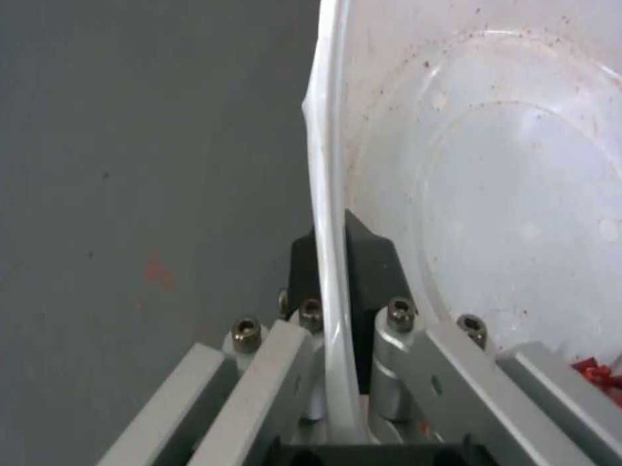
The camera sees the bowl at column 495, row 159 at a depth of 173 millimeters.
From the camera's viewpoint, the closer of the surface at column 144, row 321 and the surface at column 587, row 14 is the surface at column 144, row 321.
From the surface at column 149, row 378 to the bowl at column 495, row 159 it is 184 millimeters.
